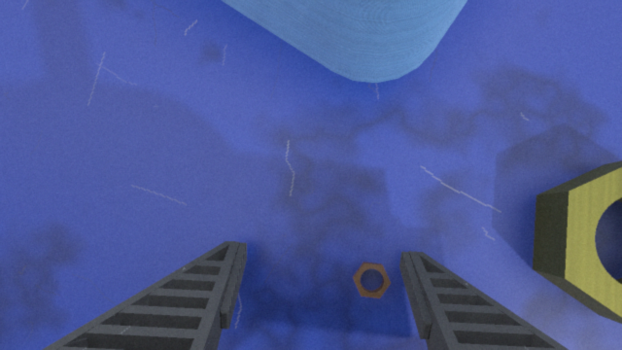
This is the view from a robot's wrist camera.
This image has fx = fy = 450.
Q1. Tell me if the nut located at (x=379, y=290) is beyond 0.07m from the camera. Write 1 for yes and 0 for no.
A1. 1

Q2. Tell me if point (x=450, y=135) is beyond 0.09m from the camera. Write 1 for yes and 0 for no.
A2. 1

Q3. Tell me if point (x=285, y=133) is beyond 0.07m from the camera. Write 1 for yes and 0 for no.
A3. 1

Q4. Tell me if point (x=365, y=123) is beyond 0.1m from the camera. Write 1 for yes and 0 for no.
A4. 1

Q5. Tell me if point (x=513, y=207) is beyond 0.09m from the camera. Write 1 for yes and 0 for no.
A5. 1

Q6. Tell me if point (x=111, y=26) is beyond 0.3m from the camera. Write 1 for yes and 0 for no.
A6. 0

